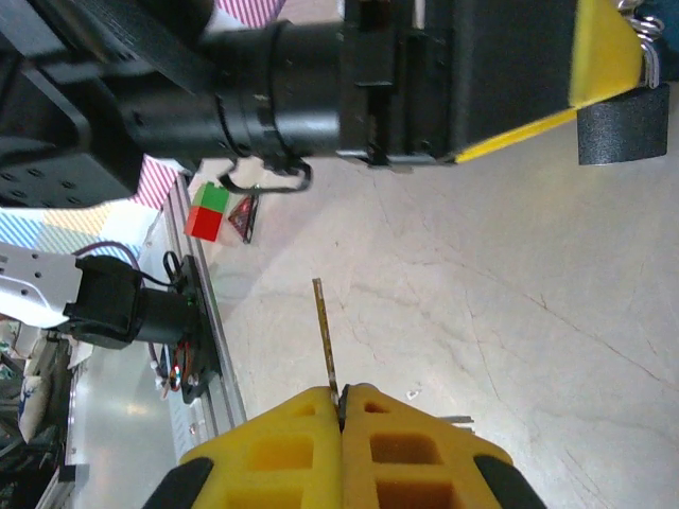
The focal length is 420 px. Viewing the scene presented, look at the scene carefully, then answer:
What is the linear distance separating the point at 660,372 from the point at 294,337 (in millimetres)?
250

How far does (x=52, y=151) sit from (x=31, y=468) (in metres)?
3.611

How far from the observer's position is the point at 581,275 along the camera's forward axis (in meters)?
0.194

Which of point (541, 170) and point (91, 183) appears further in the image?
point (541, 170)

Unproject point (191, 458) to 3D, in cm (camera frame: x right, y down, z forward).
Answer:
(-2.2, 3.2, 6.5)

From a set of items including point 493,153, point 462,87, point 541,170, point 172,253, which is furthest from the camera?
point 172,253

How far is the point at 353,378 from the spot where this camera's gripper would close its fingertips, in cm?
20.1

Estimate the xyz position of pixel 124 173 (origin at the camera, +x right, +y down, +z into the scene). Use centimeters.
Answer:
(-9.6, -3.8, 18.9)

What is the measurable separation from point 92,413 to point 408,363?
73.8cm

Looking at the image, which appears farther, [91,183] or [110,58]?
[91,183]

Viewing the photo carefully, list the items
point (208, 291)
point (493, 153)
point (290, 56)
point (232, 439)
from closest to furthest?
1. point (232, 439)
2. point (290, 56)
3. point (493, 153)
4. point (208, 291)

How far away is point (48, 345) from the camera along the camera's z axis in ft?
4.013

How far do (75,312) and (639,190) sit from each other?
1.452 feet

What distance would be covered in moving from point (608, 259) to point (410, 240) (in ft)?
0.392

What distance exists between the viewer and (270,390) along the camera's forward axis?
0.359m

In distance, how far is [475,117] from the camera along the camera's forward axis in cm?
13.0

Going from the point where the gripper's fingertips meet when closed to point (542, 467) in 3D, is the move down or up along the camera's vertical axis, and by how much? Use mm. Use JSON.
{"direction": "down", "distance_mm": 60}

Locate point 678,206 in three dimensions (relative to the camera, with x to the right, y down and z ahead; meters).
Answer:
(0.144, -0.021, 0.172)

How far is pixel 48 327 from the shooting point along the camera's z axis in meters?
0.392

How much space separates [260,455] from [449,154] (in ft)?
0.356

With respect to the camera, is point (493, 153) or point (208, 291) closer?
point (493, 153)

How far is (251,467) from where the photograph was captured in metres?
0.067

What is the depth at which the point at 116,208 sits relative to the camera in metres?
0.722

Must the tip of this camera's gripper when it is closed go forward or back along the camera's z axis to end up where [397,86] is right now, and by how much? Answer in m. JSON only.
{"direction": "forward", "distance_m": 0.044}

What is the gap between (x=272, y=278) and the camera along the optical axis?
0.402m

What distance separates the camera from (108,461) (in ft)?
2.054

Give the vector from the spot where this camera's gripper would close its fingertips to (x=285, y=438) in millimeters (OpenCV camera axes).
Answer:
(-10, -4, -22)
